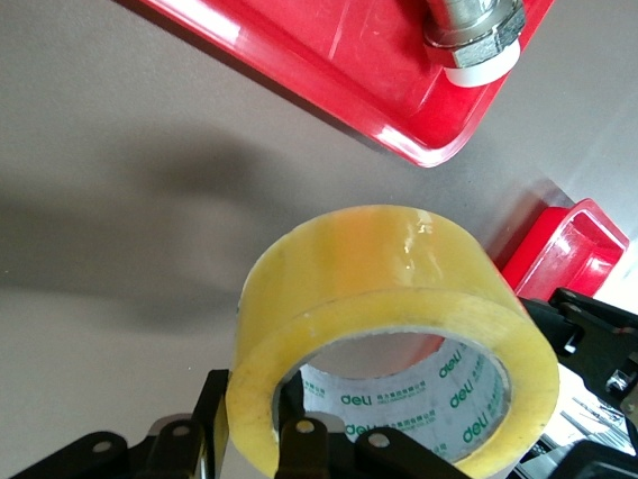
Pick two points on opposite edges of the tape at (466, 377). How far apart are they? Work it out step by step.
Physical span ≈ 9.4 cm
Opposite edges: (237, 338), (550, 346)
Span in the image = √((550 − 237)² + (346 − 338)²) = 313 px
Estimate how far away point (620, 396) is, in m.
0.24
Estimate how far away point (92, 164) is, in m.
0.19
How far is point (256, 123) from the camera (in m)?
0.22
